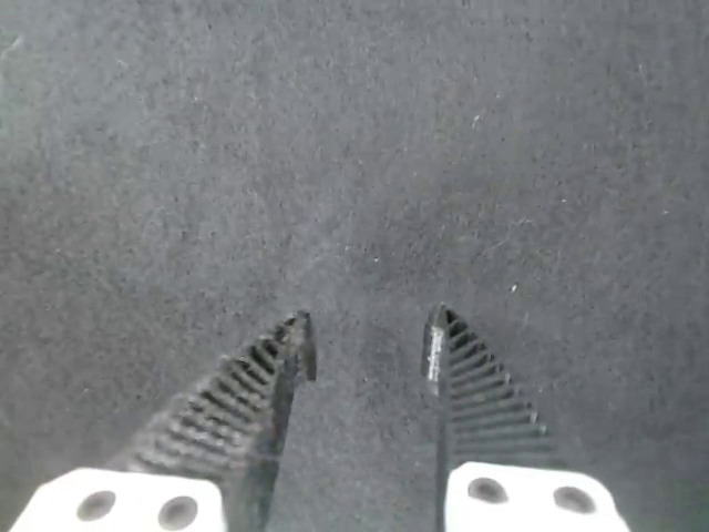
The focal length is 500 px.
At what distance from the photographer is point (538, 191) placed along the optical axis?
0.14 m

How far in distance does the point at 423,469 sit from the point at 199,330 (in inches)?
3.09

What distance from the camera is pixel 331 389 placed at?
148 millimetres

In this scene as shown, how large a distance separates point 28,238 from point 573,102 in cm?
15.8

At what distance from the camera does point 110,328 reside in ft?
0.49

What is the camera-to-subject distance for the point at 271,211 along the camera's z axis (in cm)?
14.2

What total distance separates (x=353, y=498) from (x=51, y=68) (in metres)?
0.15

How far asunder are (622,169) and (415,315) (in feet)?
0.23

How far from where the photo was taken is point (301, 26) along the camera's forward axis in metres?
0.13

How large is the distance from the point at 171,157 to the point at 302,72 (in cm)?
4.4

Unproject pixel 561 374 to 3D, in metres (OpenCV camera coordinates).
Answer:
(0.056, 0.031, 0.145)

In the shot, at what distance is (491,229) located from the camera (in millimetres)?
140

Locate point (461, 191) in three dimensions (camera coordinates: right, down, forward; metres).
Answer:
(0.026, -0.021, 0.139)

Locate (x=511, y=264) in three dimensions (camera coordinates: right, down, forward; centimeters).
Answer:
(4.1, -0.1, 14.1)

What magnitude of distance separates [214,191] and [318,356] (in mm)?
56

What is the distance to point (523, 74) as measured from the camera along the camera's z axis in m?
0.13

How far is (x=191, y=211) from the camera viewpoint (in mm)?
142

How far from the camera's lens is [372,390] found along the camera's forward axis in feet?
0.48
